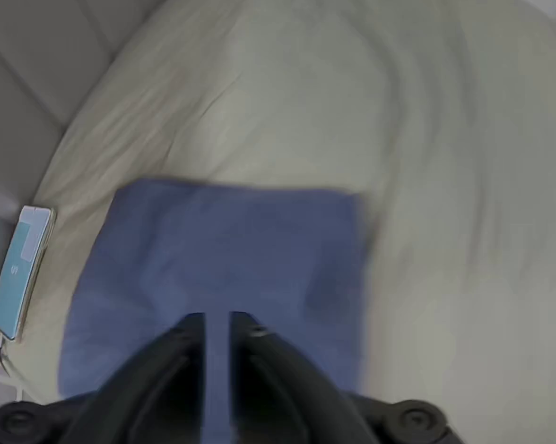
Depth of the spot at (146, 186) from the viewer?
1: 237 millimeters 2: 167 millimeters
-> 1
Give me the depth of the spot at (149, 48).
1: 542 millimeters 2: 137 millimeters 3: 217 millimeters 4: 343 millimeters
-> 4
I need to know if the spot at (360, 129) is closer than 600 millimeters to the camera.
1: Yes 2: No
-> 1
How far is the spot at (397, 177) to the spot at (360, 129)?
1: 62 millimeters 2: 35 millimeters
-> 1
Tell me how far into the scene the spot at (295, 138) sits, measured from the camera.
1: 259 millimeters 2: 411 millimeters
-> 1
Give me the depth of the spot at (448, 172).
1: 241 millimeters 2: 116 millimeters 3: 56 millimeters 4: 27 millimeters
-> 1
So how far away from us is the spot at (397, 177) in this picture?
1: 94 millimeters 2: 240 millimeters 3: 150 millimeters
-> 2
